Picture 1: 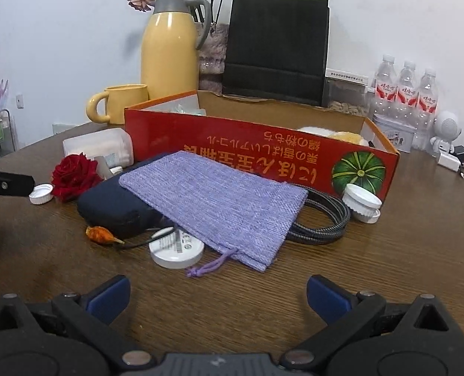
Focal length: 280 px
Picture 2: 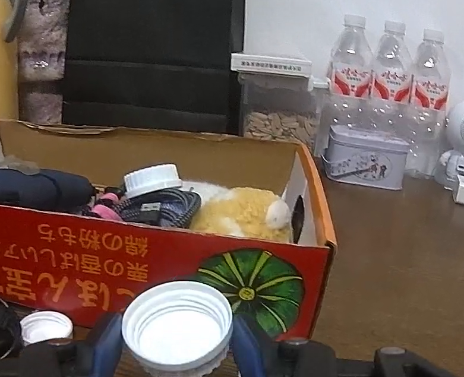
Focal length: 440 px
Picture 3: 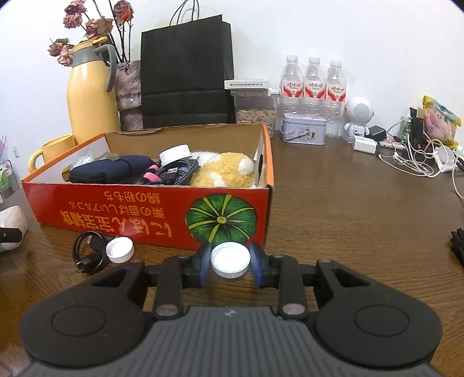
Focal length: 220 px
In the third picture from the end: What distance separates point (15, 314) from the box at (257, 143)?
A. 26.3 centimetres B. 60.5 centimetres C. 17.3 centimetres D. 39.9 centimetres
A.
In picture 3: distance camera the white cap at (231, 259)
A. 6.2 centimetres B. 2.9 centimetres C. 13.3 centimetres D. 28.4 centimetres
C.
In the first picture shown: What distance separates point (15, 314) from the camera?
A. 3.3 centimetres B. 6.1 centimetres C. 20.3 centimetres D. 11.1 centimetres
B.
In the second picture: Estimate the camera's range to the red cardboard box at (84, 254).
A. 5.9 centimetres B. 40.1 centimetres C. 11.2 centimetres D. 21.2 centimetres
D.
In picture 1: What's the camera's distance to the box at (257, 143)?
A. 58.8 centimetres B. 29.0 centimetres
B.
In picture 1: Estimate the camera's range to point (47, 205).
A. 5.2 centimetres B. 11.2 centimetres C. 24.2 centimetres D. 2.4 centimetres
C.
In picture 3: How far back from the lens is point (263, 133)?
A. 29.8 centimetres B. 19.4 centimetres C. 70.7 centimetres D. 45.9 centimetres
A.
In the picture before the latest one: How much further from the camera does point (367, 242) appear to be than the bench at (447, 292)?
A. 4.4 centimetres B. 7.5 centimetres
B.
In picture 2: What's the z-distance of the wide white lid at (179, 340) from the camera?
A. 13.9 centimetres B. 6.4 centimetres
A.
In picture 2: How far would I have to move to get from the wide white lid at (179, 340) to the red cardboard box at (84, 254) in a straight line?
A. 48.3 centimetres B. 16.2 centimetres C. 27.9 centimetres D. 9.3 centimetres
D.
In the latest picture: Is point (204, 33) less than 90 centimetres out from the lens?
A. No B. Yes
B.
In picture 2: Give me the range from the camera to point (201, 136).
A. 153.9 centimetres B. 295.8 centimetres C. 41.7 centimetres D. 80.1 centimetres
C.
